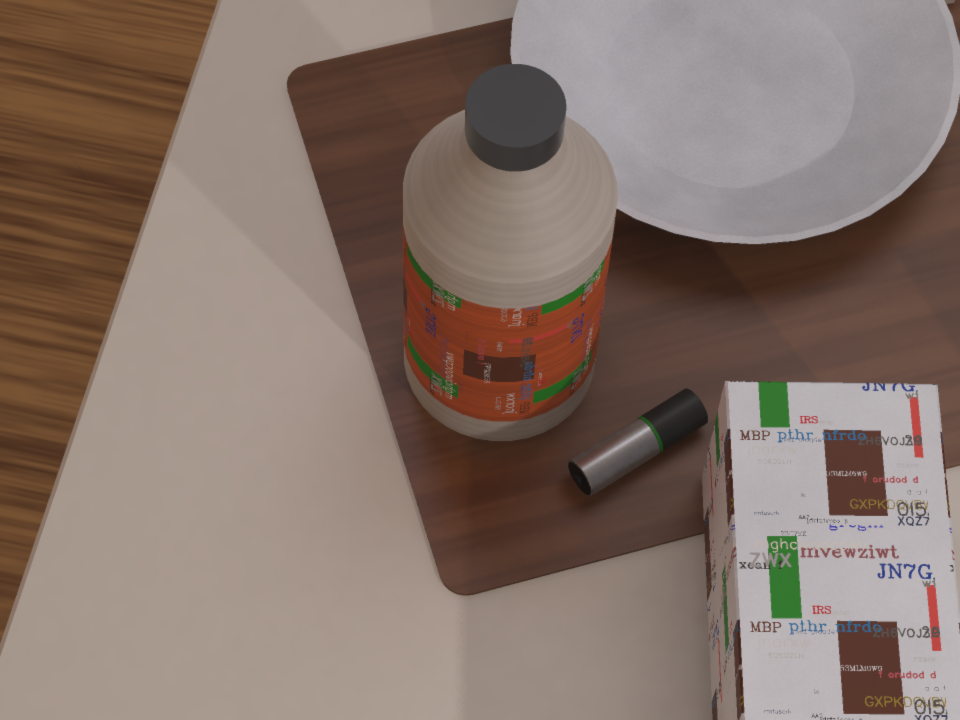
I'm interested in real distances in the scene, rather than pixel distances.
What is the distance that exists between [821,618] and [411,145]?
26.1cm

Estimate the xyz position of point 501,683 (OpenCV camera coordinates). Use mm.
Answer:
(7, 106, 794)

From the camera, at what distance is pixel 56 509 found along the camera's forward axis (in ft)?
2.689

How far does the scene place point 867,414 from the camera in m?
0.762

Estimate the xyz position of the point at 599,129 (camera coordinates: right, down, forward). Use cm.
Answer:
(4.4, -8.5, 88.7)

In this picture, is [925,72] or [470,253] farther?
[925,72]

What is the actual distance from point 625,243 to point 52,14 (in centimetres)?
92.6

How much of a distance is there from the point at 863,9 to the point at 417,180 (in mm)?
246

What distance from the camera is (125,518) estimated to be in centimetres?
81.9

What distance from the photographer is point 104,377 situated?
84.4cm

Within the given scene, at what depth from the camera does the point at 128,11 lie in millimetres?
1708

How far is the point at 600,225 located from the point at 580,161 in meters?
0.022

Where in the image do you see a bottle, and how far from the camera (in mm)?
(505, 258), 736 mm

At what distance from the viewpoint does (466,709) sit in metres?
0.789

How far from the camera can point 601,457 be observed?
32.15 inches

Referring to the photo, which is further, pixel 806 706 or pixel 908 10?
pixel 908 10

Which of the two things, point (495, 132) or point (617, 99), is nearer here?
point (495, 132)

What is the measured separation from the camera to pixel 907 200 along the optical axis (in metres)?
0.886
